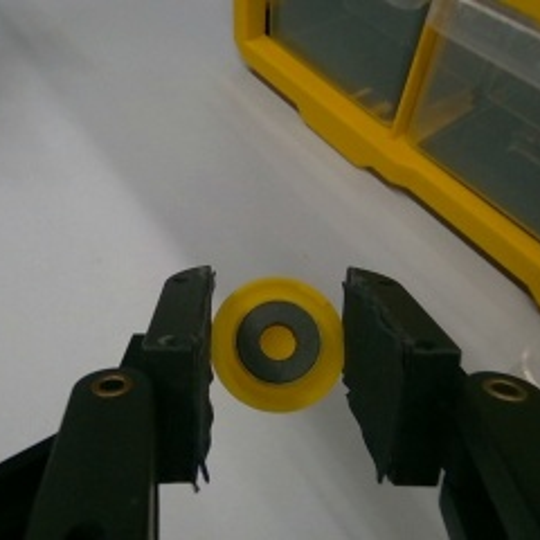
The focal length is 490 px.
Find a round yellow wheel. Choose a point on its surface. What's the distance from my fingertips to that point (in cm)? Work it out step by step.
Where the fingertips would meet: pixel (267, 298), depth ≈ 11.2 cm
Round yellow wheel: pixel (277, 322), depth ≈ 8.8 cm
Ahead = object depth - fingertip depth = 8.8 - 11.2 = -2.4 cm
Right of the fingertips ≈ 0.0 cm
Down from the fingertips ≈ 0.3 cm
Distance = √(ahead² + right² + down²) = √((-2.4)² + 0.0² + 0.3²) = 2.4 cm
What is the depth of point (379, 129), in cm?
26.5
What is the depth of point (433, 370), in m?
0.069
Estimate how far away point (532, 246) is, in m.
0.218
